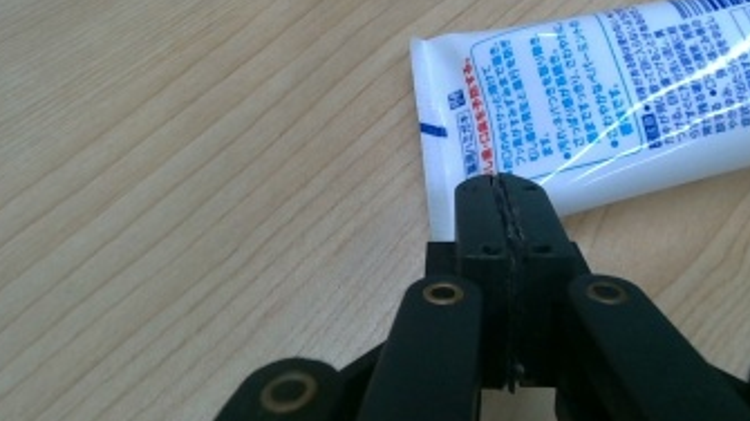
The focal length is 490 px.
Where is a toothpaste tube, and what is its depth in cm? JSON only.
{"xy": [619, 104], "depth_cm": 10.7}
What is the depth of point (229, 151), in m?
0.133
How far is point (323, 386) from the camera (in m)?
0.058
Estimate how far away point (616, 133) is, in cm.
10.6
